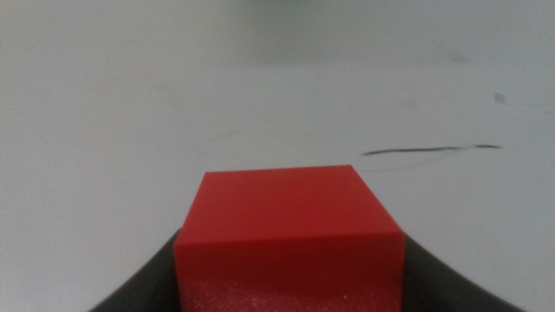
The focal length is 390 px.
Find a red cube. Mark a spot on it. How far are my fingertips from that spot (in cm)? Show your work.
Where the fingertips would meet: pixel (294, 252), depth: about 11.9 cm
Red cube: pixel (290, 246), depth: about 8.6 cm
Ahead = object depth - fingertip depth = 8.6 - 11.9 = -3.3 cm
Right of the fingertips: about -0.2 cm
Down from the fingertips: about -0.9 cm
Straight-line distance = sqrt(ahead^2 + right^2 + down^2) = sqrt((-3.3)^2 + (-0.2)^2 + (-0.9)^2) = 3.4 cm
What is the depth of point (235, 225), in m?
0.095
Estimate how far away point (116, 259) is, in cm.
22.0
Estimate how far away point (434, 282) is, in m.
0.081
